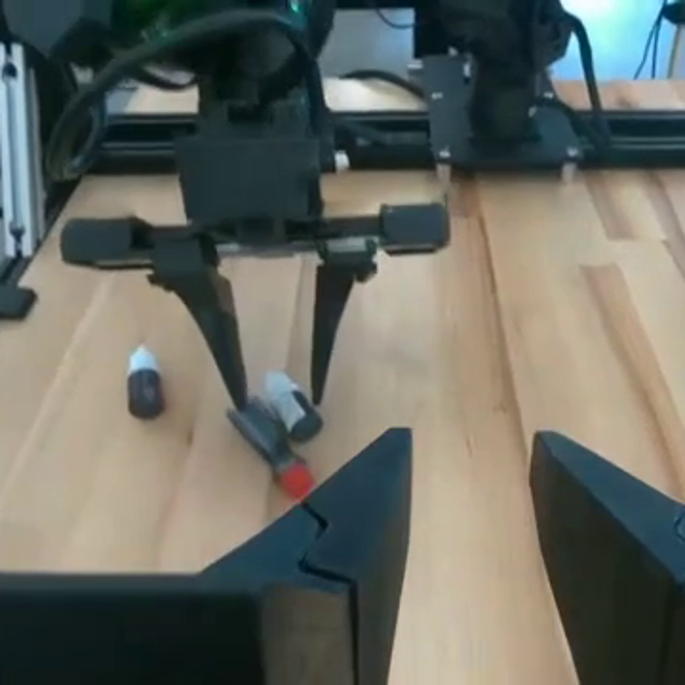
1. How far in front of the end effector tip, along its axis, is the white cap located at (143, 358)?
The white cap located at (143, 358) is 24.1 centimetres ahead.
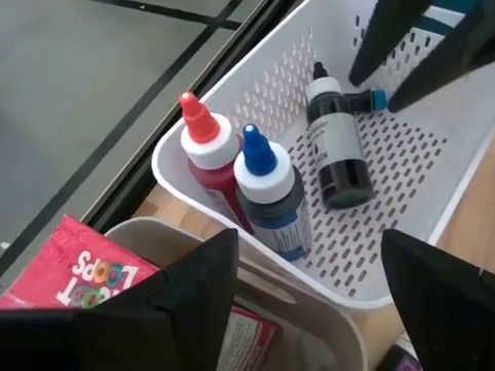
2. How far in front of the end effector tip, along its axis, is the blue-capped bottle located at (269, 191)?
The blue-capped bottle located at (269, 191) is 4.3 centimetres ahead.
